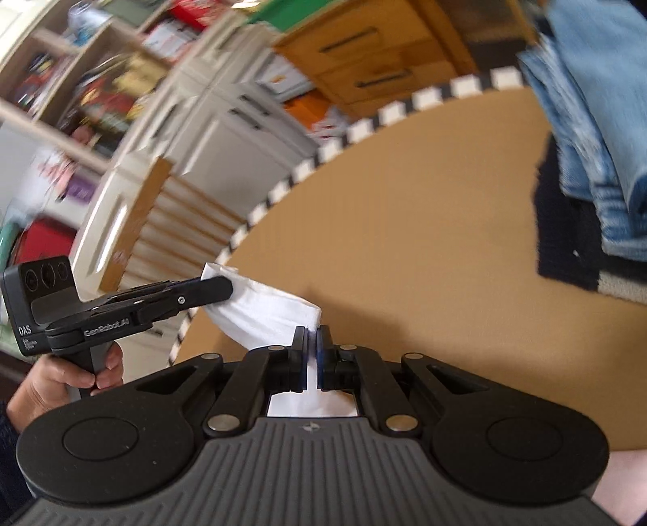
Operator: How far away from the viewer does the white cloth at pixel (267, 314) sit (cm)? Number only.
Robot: 18.6
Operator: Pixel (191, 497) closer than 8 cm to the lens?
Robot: yes
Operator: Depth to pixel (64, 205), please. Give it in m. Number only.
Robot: 0.754
